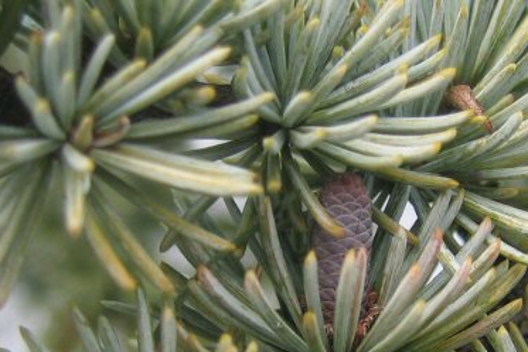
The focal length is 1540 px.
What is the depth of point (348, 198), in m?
0.17
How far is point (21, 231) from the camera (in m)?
0.15
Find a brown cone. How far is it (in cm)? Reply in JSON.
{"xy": [354, 236], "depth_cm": 16.6}
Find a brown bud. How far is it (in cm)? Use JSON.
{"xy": [466, 102], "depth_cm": 17.4}
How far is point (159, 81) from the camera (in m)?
0.15
